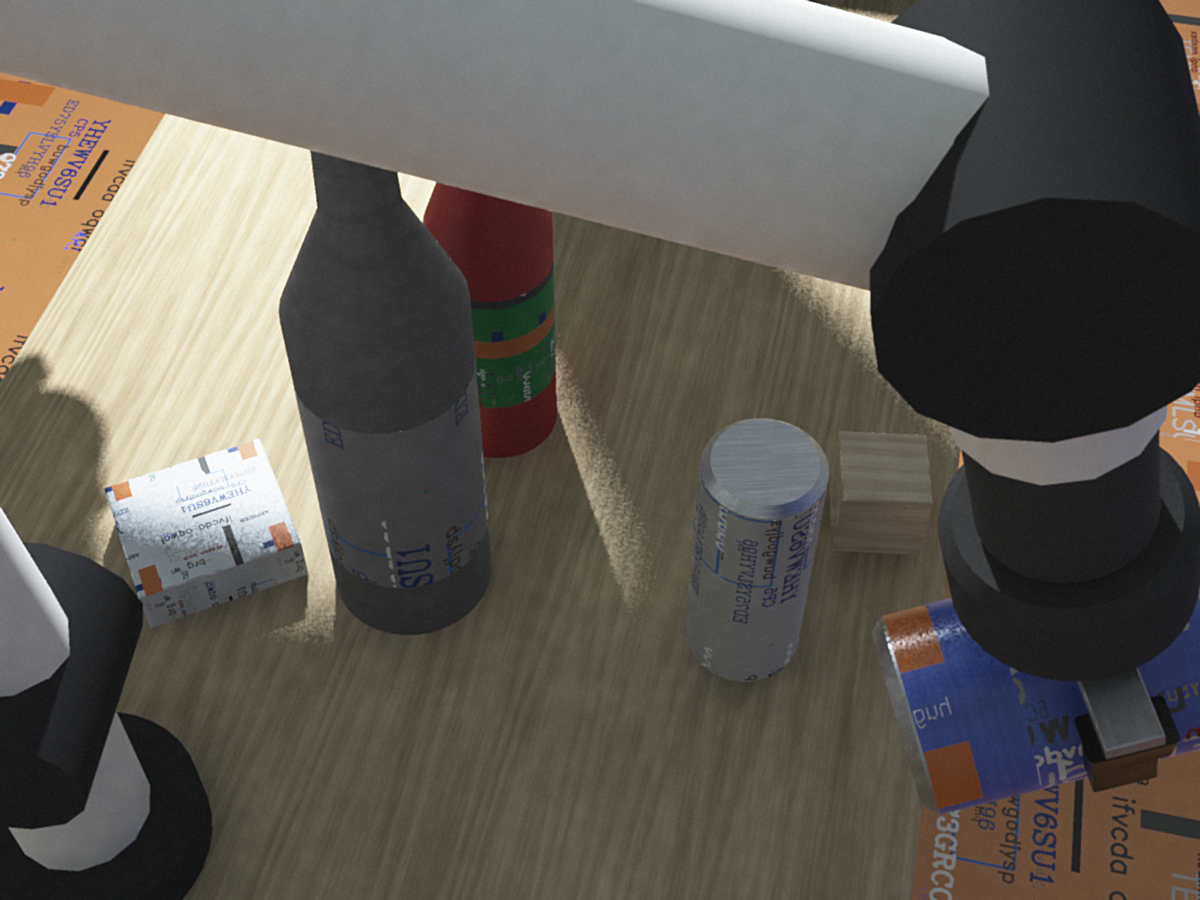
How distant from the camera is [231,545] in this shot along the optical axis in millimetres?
762

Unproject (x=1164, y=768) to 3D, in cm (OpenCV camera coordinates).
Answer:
(49.8, 28.1, 142.2)

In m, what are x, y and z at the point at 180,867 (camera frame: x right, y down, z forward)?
(-0.172, 0.171, 0.662)

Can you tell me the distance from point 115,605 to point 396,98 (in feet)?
1.093

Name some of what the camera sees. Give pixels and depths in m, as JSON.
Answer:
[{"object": "can", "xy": [753, 546], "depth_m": 0.660}, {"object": "box", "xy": [206, 532], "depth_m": 0.767}]

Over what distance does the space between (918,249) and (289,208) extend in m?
0.686

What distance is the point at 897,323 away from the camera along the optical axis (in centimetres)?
33.2

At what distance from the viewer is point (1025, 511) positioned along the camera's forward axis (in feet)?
1.347

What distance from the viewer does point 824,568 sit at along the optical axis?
0.788m

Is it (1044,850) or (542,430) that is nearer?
(542,430)

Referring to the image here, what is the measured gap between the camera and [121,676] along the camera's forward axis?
598 millimetres

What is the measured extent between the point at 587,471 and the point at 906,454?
0.162 meters

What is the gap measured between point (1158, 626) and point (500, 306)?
1.250ft

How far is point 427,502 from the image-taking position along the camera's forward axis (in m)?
0.688

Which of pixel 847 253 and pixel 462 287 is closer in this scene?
pixel 847 253

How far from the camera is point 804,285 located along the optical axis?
910mm

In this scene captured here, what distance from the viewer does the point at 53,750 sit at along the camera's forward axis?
55.3cm

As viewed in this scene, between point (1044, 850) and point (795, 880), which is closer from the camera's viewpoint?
point (795, 880)
